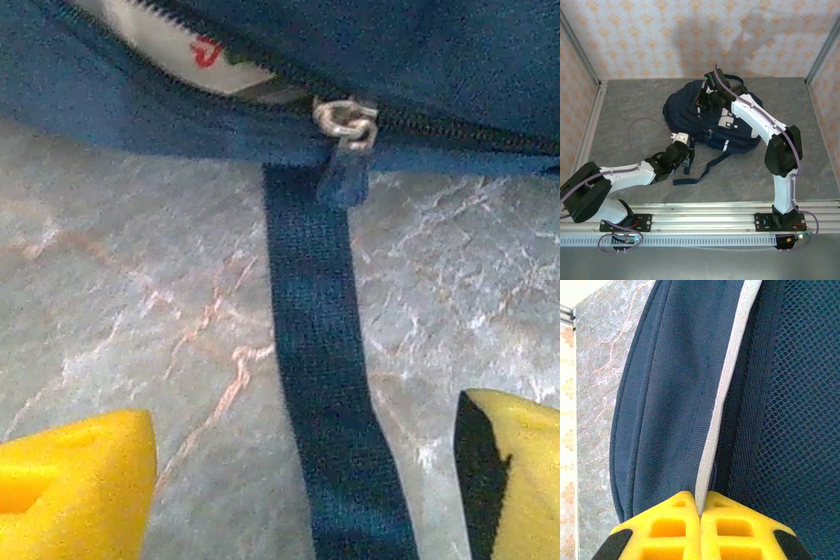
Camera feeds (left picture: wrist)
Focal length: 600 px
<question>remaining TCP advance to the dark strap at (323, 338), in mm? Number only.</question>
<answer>62</answer>
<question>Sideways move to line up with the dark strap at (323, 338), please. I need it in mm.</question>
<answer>5 right</answer>
